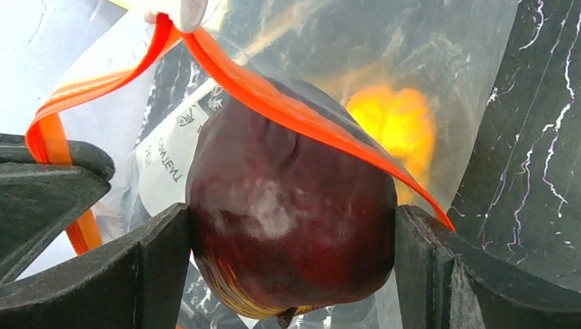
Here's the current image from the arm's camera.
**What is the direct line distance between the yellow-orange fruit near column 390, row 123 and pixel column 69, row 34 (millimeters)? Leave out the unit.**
479

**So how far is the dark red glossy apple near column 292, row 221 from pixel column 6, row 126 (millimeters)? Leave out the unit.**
593

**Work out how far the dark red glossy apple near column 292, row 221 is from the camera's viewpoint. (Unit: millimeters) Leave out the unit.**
119

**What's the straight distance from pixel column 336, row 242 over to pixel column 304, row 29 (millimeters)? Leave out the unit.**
367

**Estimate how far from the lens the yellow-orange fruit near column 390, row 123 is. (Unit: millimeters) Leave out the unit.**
307

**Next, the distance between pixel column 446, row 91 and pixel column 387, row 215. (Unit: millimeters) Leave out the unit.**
240

